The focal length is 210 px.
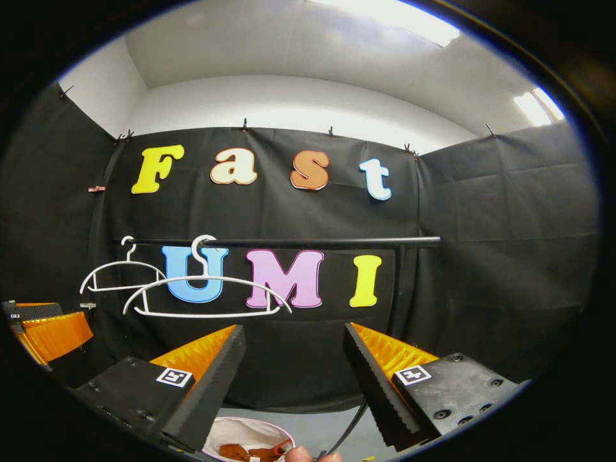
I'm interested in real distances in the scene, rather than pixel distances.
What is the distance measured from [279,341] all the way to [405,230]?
36.16 inches

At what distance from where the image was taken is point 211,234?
0.836m

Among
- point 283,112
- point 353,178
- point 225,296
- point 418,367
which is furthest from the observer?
point 283,112

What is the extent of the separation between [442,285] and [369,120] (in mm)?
1740

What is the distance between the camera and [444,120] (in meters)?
2.183

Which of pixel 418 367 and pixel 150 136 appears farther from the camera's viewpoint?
pixel 150 136

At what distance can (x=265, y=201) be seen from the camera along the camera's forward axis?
0.933m

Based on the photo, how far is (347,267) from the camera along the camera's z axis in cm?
94.9

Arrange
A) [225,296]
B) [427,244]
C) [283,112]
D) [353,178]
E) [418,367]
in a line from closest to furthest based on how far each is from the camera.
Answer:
[418,367] → [427,244] → [225,296] → [353,178] → [283,112]

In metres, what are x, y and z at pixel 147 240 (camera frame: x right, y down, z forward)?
(-0.430, 0.027, 0.429)

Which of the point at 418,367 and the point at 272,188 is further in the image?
the point at 272,188

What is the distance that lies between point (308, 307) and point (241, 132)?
108.1 cm

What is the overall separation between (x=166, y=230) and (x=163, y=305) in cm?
39.1

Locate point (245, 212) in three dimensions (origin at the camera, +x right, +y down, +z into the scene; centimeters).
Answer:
(-28.3, -9.6, 89.9)

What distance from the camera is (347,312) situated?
904 mm

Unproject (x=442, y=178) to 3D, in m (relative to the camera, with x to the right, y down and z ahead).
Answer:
(0.824, -0.363, 1.023)

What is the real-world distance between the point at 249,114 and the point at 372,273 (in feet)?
5.278

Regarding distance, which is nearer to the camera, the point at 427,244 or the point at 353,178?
the point at 427,244

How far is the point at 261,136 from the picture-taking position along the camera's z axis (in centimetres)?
100.6

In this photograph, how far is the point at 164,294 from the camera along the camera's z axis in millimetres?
712

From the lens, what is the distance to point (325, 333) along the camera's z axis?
856mm

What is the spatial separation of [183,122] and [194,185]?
853 mm

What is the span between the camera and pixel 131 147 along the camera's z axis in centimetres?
77.2
